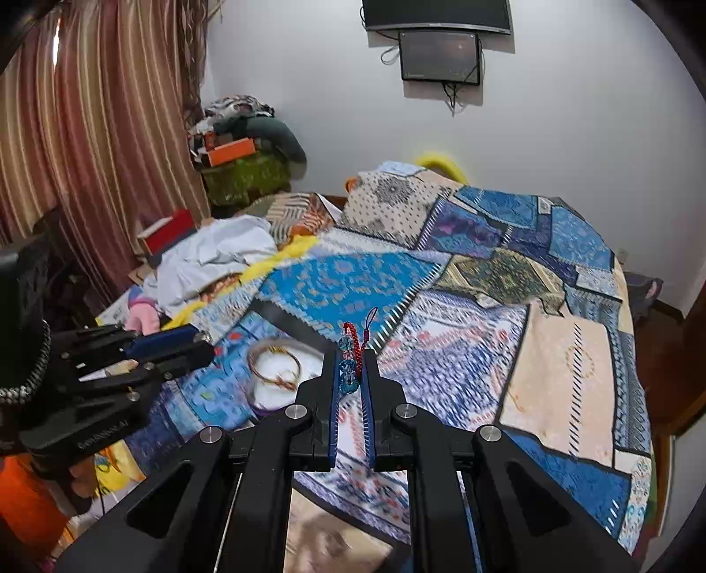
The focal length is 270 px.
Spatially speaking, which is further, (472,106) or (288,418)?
(472,106)

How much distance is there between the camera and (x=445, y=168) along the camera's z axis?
1301 millimetres

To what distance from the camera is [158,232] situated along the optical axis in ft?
3.31

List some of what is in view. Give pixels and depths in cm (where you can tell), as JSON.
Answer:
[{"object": "box", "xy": [282, 390], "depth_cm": 26.9}, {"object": "beaded bracelet", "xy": [348, 366]}]

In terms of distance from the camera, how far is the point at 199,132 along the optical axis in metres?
1.46

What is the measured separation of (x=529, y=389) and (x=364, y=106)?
157.5 centimetres

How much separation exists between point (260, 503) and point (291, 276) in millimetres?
396

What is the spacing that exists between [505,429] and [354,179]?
2.423 ft

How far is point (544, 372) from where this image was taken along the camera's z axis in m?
0.25

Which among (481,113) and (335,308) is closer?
(335,308)

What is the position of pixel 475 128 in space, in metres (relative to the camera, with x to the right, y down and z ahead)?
(0.674, -0.834, 1.094)

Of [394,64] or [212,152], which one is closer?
[394,64]

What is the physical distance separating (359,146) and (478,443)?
168.4 centimetres

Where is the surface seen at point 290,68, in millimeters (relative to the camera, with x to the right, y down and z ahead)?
(-343, -1427, 1284)

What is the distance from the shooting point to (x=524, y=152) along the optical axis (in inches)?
40.45

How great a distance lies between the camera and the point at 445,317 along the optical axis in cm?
35.0

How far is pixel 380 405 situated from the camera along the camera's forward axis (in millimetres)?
84

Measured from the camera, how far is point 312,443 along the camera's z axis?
0.07 meters
